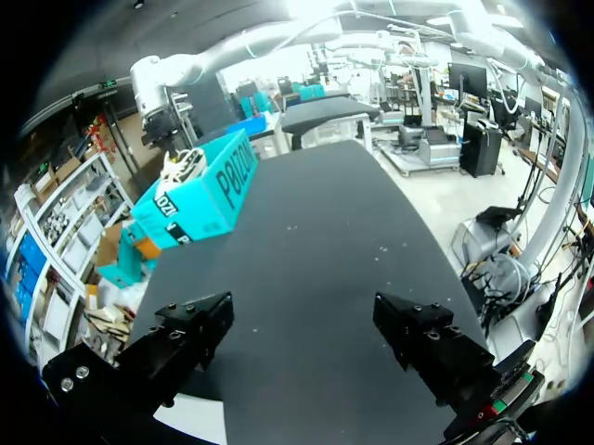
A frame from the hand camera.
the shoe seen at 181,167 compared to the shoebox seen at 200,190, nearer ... the shoebox
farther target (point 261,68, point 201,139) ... point 261,68
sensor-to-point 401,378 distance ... 0.165 metres
